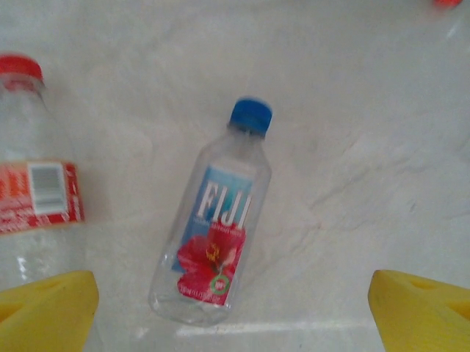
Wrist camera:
[request] With pixel x growing to the right, is the x of the Fiji bottle @ (213, 235) minus the x of the red-capped bottle @ (37, 198) negative or positive?
[reply] positive
[request] Sweeping the red-capped bottle @ (37, 198) farther from the Fiji bottle @ (213, 235): fingers go on which side of the red-capped bottle @ (37, 198), left or right, in the camera view?
[reply] right
